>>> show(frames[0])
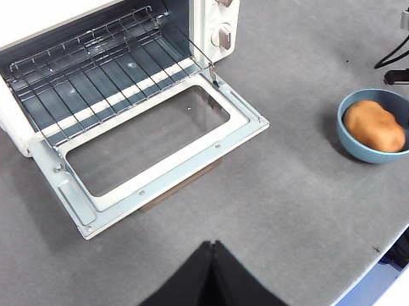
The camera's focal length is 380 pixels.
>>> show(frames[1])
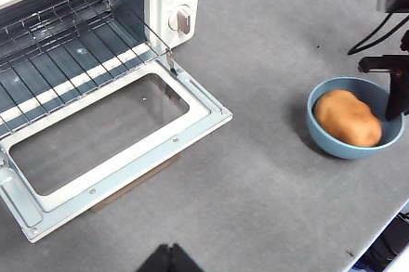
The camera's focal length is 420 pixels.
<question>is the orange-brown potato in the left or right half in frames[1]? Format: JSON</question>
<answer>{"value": "right"}</answer>
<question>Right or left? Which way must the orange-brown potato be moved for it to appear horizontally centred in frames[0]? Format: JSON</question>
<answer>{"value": "left"}</answer>
